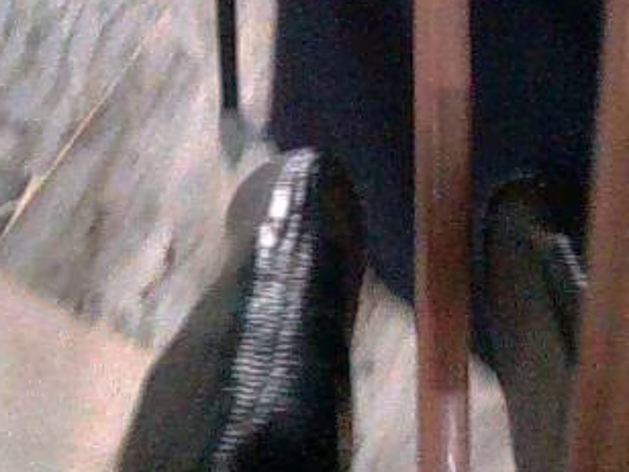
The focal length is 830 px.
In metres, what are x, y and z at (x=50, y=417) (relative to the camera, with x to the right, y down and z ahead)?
(-0.225, 0.154, 0.737)

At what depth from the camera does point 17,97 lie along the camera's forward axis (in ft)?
2.73

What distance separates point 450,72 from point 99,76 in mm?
794

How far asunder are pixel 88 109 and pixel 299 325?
799 mm

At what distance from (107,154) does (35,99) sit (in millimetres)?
97

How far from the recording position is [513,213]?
89 millimetres

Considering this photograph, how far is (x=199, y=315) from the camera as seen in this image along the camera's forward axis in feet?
0.24

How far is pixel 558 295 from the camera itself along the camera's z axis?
0.244 ft

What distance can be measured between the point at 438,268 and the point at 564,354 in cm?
2.9

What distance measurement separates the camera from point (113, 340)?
0.76 metres

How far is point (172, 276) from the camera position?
776 mm

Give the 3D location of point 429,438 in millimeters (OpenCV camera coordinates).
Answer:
(15, 26, 109)

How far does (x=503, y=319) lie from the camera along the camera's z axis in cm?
9.0

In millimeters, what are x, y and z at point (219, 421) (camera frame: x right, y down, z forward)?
(-7, 13, 62)

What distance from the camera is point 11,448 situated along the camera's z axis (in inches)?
28.72

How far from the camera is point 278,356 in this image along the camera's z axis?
6.7cm
